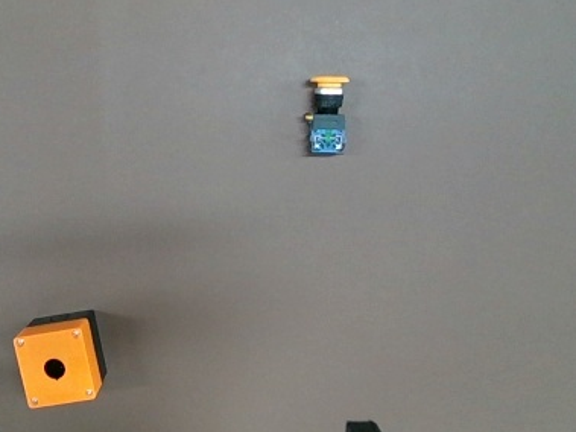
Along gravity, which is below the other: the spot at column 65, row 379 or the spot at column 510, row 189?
the spot at column 510, row 189

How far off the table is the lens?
about 62.5 centimeters

